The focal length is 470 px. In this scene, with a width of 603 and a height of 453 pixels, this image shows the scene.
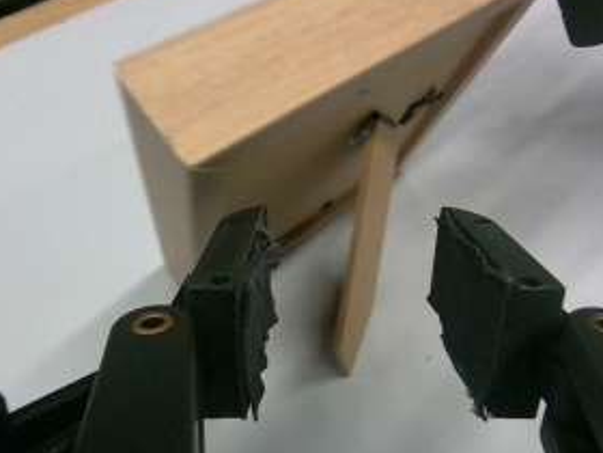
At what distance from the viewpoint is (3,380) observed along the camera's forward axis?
0.588ft

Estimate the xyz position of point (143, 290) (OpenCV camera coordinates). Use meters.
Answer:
(-0.068, 0.027, 0.202)

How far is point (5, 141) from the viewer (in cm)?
27.4

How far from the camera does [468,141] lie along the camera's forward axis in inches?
9.71

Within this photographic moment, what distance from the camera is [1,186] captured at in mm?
249

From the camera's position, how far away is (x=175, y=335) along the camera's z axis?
0.220ft

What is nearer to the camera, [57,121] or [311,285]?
[311,285]

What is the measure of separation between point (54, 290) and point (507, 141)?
0.232m

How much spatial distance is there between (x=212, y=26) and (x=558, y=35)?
0.297 m

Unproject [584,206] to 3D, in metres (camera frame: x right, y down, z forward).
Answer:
(0.132, -0.010, 0.214)

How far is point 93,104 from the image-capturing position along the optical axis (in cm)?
29.1

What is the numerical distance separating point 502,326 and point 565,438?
17mm

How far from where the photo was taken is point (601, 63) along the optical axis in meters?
0.285

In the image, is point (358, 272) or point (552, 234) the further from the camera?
point (552, 234)

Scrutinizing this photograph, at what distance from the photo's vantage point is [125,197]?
23.7cm

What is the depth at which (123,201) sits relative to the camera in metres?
0.236

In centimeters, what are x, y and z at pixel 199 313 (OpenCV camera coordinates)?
(-1.6, 1.3, 7.2)

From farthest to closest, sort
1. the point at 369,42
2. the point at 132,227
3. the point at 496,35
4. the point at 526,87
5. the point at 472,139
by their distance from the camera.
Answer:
the point at 526,87 > the point at 472,139 > the point at 132,227 > the point at 496,35 > the point at 369,42

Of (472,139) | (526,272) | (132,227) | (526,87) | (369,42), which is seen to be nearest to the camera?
(526,272)

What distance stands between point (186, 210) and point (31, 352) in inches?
5.41

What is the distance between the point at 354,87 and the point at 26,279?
0.590ft

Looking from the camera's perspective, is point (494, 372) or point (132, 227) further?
point (132, 227)

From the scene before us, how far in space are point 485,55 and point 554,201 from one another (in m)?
0.095
